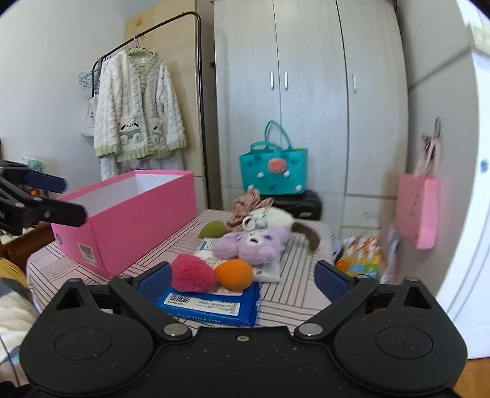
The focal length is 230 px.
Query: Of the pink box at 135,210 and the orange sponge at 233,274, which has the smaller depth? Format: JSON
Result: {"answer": "orange sponge"}
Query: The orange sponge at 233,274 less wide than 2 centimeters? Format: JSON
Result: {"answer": false}
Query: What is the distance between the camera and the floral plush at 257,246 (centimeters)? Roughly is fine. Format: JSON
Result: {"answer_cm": 31}
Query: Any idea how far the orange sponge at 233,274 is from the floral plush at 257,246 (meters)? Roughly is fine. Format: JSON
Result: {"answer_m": 0.06}
